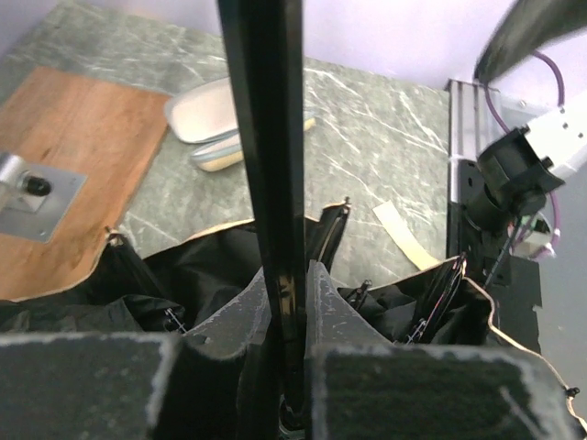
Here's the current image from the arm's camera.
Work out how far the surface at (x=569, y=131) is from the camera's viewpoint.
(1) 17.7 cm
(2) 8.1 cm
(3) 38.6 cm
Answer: 3
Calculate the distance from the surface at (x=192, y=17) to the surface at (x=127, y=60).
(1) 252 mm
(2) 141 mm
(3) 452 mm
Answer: 2
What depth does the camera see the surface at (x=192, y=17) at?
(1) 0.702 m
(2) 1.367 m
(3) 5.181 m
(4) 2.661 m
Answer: 1
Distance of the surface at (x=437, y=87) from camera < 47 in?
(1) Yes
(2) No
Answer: 1
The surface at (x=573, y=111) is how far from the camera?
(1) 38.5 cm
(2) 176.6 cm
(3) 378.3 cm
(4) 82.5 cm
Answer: 1
